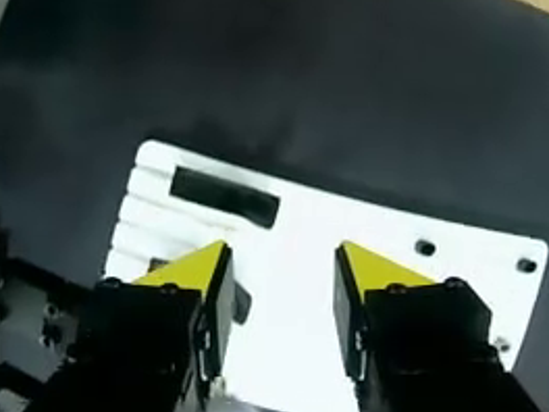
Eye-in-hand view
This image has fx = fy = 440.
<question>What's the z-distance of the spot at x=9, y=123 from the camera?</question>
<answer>299 millimeters</answer>
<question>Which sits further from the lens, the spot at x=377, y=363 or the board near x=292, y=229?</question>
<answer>the board near x=292, y=229</answer>
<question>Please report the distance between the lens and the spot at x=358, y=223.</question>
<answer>283 millimeters</answer>
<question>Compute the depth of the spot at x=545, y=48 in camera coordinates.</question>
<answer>278 millimeters</answer>
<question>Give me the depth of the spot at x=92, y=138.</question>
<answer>297 millimeters</answer>
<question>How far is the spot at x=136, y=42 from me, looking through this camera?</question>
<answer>293 millimeters</answer>
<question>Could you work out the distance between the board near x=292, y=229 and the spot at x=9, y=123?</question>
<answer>231 millimeters</answer>
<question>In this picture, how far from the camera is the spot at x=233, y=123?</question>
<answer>292 millimeters</answer>
